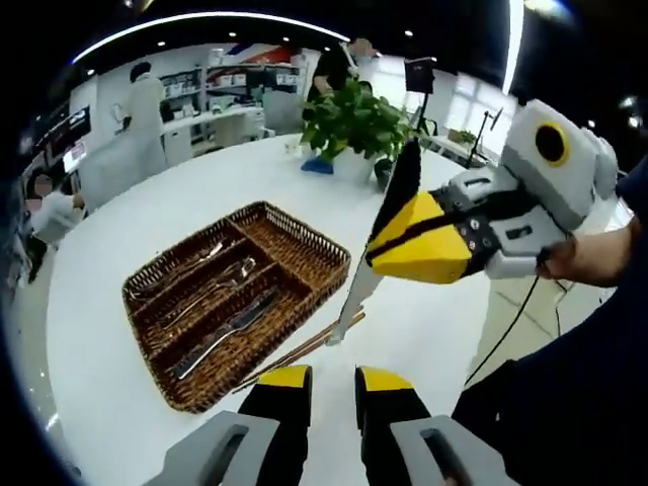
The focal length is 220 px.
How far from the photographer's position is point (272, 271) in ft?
0.647

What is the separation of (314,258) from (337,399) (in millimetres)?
137

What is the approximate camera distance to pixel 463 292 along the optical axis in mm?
218

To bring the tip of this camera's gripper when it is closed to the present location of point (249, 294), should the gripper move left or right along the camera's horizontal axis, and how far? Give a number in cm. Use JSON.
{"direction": "left", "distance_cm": 7.7}

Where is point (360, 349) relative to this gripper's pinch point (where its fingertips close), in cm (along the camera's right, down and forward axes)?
(2.5, 2.8, 5.2)

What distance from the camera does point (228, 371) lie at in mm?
143

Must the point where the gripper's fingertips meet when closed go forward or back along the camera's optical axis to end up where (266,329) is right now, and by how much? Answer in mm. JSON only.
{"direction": "forward", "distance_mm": 49}

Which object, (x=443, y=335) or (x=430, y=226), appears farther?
(x=443, y=335)

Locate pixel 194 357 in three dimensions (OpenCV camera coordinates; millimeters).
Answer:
(-123, 86, 144)

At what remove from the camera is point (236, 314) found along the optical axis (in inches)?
6.95

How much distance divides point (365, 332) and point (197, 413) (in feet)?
0.579

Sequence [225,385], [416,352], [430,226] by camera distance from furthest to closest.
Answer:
[416,352] → [225,385] → [430,226]

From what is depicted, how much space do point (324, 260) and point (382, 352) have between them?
107 millimetres

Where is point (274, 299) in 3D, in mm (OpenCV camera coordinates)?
(-56, 36, 189)

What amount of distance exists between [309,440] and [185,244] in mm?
228

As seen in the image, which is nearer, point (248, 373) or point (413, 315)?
point (248, 373)

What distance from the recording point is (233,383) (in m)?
0.144

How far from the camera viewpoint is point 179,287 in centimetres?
17.0

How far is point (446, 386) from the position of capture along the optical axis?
0.166 meters

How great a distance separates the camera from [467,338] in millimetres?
191

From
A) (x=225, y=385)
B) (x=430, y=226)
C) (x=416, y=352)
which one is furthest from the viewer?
(x=416, y=352)

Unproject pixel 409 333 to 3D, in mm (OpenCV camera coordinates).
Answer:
(71, 70, 188)

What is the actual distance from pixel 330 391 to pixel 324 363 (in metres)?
0.025

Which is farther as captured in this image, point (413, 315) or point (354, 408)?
point (413, 315)

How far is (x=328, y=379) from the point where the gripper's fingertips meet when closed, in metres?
0.062

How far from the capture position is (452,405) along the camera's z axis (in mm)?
156

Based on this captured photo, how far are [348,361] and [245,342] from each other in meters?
0.091
